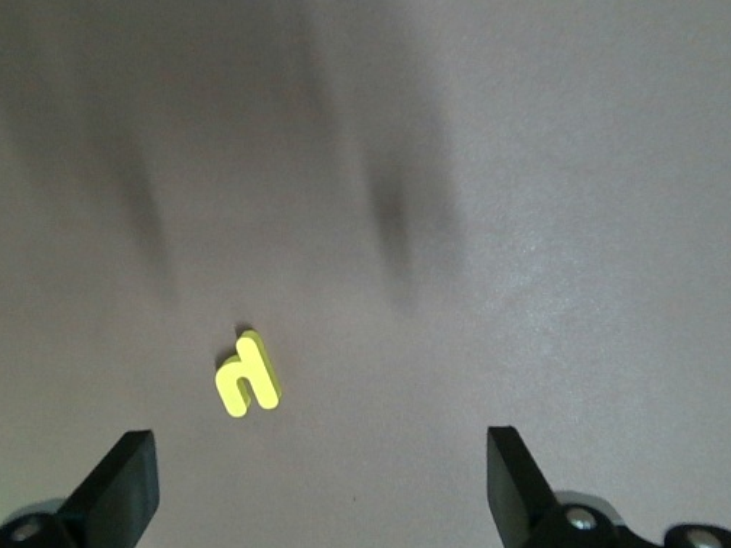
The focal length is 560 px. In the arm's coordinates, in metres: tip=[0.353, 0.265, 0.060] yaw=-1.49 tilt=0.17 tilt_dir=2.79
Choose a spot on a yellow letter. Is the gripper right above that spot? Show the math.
Yellow letter: at (248, 366)
Where the gripper would land: (343, 333)
Offset right in the picture ≈ -0.038 m
Offset up in the picture ≈ -0.011 m
Picture right, in the arm's axes = (cos(yaw), sin(yaw)) = (cos(-1.49), sin(-1.49)) = (0.081, -0.997)
Picture up, in the arm's axes = (-sin(yaw), cos(yaw)) = (0.997, 0.081)
Move = offset right × picture right + offset up × picture up = -0.038 × (0.081, -0.997) + (-0.011) × (0.997, 0.081) = (-0.014, 0.037) m
Target = tip + move = (0.353, 0.265) + (-0.014, 0.037) = (0.339, 0.302) m
Distance to move = √((-0.014)² + 0.037²) = 0.040 m
Lined up (within 0.02 m)? 0.040 ≥ 0.02, so no
